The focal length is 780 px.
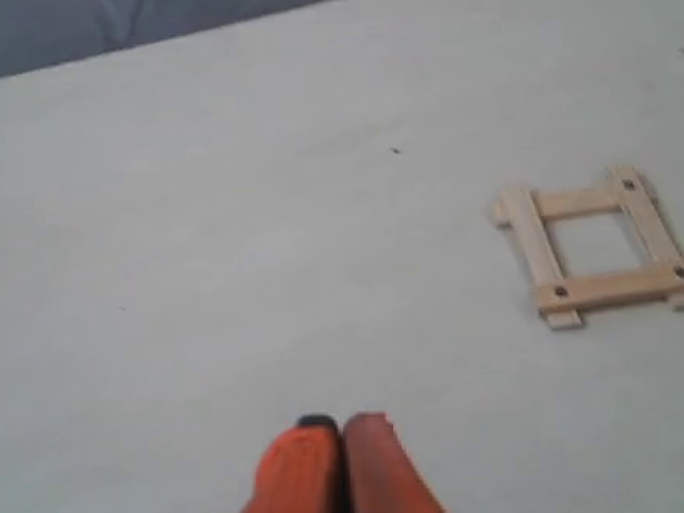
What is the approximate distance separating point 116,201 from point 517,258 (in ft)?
0.887

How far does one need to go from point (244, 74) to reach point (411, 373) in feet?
0.978

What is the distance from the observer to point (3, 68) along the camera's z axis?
30.44 inches

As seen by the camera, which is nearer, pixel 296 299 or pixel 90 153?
pixel 296 299

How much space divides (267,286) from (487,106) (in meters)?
0.232

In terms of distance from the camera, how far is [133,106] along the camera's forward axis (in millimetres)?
594

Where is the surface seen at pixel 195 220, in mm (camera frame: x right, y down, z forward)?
(-98, -24, 517)

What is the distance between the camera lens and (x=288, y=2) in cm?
81.9

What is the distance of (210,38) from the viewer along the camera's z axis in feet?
2.128

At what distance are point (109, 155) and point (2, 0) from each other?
0.275m

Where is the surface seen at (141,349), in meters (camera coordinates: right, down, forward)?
(-0.117, 0.054, 0.452)

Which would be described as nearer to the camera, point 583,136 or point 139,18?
point 583,136

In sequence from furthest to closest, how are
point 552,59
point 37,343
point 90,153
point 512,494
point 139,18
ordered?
point 139,18, point 552,59, point 90,153, point 37,343, point 512,494

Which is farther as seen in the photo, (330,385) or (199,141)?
(199,141)

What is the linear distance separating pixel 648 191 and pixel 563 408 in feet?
0.601

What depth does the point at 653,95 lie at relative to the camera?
0.596m

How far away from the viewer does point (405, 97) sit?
59.8 centimetres

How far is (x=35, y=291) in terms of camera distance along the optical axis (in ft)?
1.577

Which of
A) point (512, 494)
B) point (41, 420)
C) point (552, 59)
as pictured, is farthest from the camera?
point (552, 59)

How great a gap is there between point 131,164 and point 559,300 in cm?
30.6

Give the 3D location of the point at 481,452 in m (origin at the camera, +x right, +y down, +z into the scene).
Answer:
(0.073, 0.103, 0.410)

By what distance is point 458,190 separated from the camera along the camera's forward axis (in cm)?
53.4

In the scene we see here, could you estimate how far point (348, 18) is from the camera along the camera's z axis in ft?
2.188
